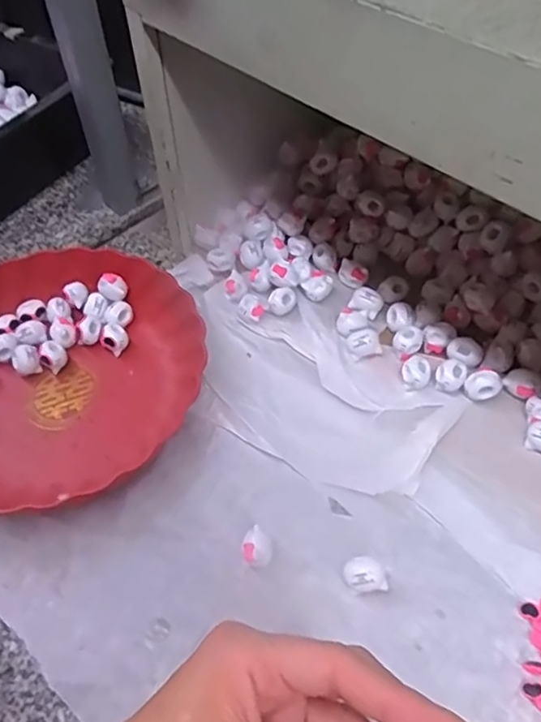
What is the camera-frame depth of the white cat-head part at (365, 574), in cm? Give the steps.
Edge pixels: (342, 574), (386, 574)
Real span across the line of sight ~ 2.8 cm
Span in the image = 386 - 342 = 44 px
Focal length ~ 600 px
Depth = focal length * real span / span in the image = 600 * 2.8 / 44 = 38.2 cm
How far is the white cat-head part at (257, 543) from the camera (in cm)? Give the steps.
Edge pixels: (256, 524), (256, 566)
Real span across the line of sight ~ 2.9 cm
Span in the image = 566 - 524 = 42 px
Depth = focal length * real span / span in the image = 600 * 2.9 / 42 = 41.4 cm
